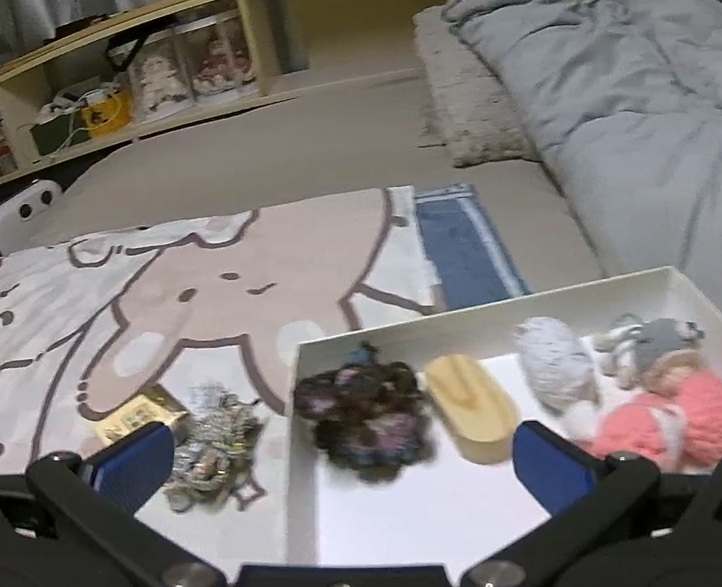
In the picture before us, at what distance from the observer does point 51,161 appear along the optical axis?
1.172 m

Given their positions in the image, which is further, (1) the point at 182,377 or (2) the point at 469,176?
(2) the point at 469,176

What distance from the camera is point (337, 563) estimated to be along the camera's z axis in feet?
0.936

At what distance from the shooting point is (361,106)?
1.005m

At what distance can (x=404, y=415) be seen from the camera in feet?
1.064

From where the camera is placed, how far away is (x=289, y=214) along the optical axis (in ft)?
2.126

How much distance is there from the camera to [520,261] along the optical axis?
53.2 cm

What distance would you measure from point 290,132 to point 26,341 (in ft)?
2.022

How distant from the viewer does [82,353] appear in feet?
1.637

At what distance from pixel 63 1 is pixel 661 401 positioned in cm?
170.6

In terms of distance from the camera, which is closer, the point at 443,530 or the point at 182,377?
the point at 443,530

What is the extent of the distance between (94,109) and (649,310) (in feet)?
4.256

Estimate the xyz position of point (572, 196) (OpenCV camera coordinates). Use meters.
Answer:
(0.241, -0.110, 0.560)

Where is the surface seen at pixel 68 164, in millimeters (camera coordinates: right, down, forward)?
(-765, -340, 1201)

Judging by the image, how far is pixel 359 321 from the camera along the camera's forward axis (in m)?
0.469

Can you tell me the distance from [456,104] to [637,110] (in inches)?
12.28

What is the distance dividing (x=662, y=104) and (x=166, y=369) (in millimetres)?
600

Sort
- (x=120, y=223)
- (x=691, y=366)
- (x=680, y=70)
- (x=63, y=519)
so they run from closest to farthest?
1. (x=63, y=519)
2. (x=691, y=366)
3. (x=680, y=70)
4. (x=120, y=223)

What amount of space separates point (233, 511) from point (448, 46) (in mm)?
783

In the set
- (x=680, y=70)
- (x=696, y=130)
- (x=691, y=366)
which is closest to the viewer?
(x=691, y=366)

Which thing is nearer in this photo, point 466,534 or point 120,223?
point 466,534

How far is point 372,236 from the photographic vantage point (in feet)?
1.857

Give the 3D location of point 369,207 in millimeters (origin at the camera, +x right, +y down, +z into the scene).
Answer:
(10, -102, 617)
